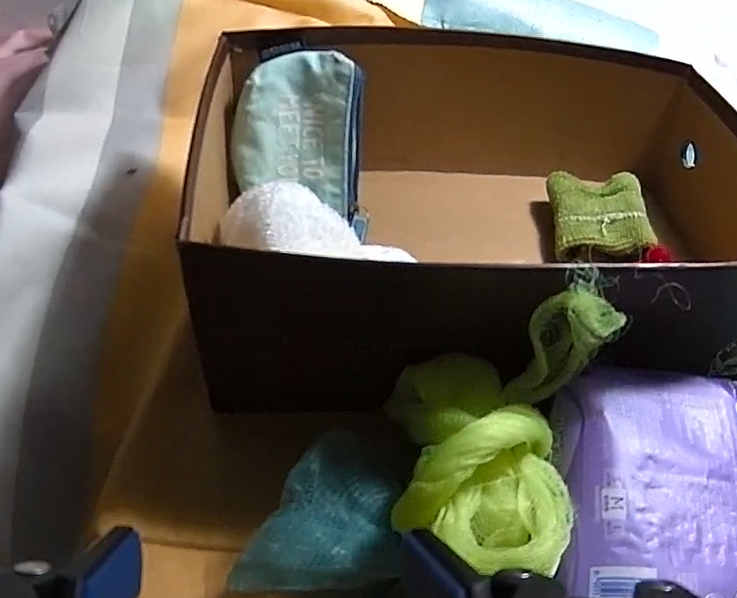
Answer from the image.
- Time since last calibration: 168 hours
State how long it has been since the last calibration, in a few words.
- 168 hours
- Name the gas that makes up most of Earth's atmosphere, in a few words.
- Nitrogen
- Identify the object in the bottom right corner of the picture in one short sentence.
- It is a purple plastic package with a barcode on it.
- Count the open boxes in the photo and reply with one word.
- One
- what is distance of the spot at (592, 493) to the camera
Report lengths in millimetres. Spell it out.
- Two hundred twenty-eight millimetres
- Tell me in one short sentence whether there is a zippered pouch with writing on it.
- Yes, there is a zippered pouch with writing on it.
